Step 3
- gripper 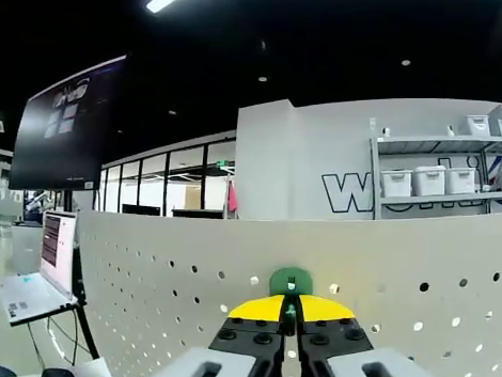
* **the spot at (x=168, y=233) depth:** 18 cm
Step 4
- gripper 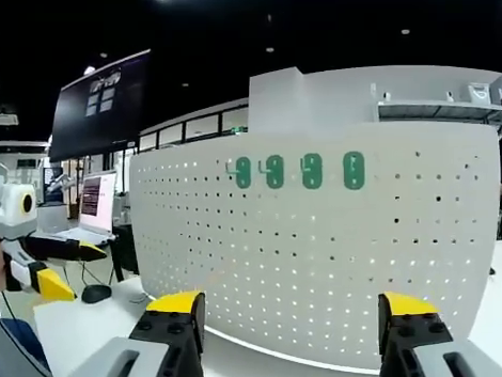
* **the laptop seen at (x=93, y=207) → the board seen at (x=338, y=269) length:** 94 cm
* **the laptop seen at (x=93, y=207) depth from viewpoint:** 78 cm
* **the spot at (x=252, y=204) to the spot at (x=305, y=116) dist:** 265 cm
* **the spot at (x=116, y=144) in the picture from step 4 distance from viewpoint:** 66 cm
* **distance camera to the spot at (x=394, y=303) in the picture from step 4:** 8 cm
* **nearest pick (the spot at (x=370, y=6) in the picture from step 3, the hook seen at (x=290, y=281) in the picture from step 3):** The hook seen at (x=290, y=281) in the picture from step 3
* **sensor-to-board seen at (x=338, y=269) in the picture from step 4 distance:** 26 cm
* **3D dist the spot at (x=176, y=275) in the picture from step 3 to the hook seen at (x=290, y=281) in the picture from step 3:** 10 cm
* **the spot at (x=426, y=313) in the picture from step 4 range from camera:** 6 cm
